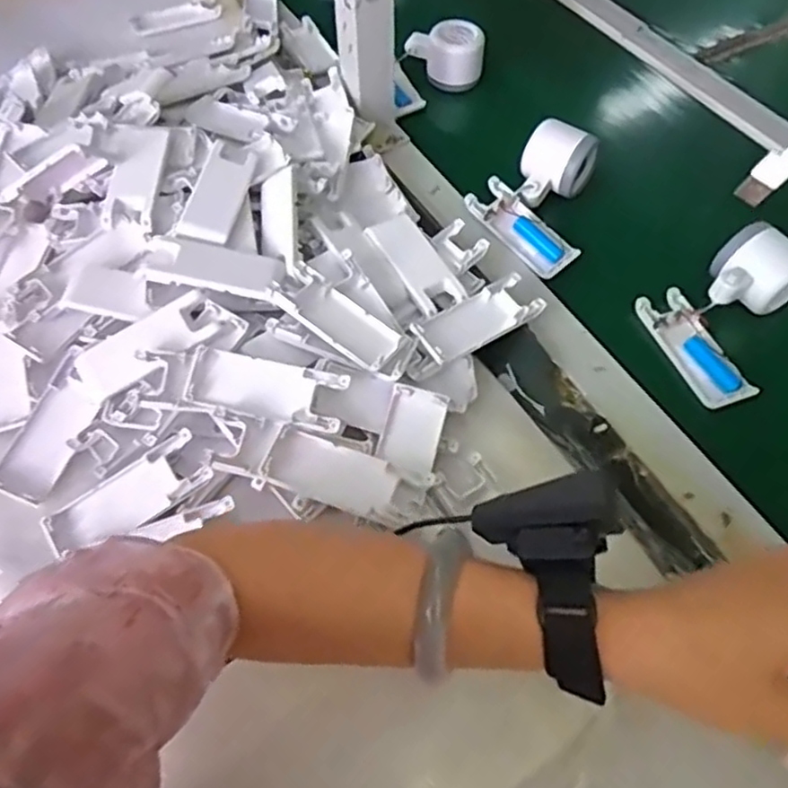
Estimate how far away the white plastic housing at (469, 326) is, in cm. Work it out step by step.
Edges: (409, 372), (545, 300)
Physical size ≈ 11.6 cm
Size in the image = √((545 - 409)² + (372 - 300)²) = 154 px
Focal length ≈ 680 px
Distance = focal length × physical size / size in the image = 680 × 11.6 / 154 = 51.2 cm
